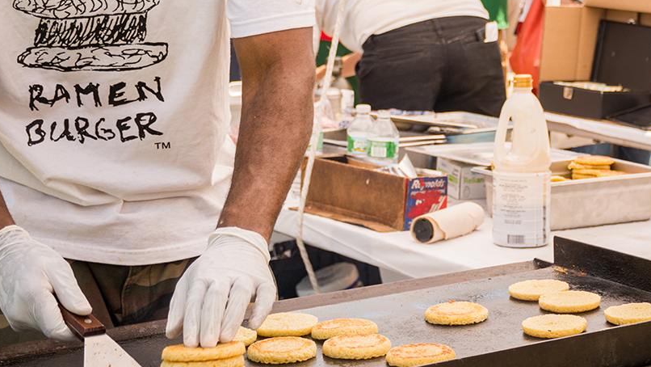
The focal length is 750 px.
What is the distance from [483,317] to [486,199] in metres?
1.03

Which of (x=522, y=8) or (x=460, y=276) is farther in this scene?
(x=522, y=8)

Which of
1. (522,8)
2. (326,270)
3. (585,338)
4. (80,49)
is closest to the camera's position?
(585,338)

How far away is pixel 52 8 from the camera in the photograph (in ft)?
5.12

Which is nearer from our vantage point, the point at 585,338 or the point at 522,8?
the point at 585,338

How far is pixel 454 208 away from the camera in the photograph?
2.27 meters

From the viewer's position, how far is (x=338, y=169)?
2.47 meters

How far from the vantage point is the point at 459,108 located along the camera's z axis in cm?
426

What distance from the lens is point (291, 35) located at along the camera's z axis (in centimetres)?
158

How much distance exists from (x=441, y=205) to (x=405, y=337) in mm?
992

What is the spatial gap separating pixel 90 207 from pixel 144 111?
0.81ft

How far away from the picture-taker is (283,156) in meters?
1.53

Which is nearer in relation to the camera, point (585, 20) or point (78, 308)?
point (78, 308)

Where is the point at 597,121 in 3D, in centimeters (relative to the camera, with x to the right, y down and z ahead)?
(134, -30, 370)

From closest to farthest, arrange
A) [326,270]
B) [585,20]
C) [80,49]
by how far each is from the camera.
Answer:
[80,49] → [326,270] → [585,20]

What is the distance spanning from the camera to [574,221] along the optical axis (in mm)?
2274

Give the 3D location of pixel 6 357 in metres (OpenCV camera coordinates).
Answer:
(-0.54, 0.29, 1.29)

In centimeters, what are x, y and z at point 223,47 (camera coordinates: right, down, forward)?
(-23, -31, 173)

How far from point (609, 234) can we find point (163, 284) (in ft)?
4.32

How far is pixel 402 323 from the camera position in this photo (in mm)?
1511

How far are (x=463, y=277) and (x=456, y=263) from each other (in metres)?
0.24

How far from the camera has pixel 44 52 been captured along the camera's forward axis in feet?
5.18

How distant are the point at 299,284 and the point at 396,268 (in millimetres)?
1113
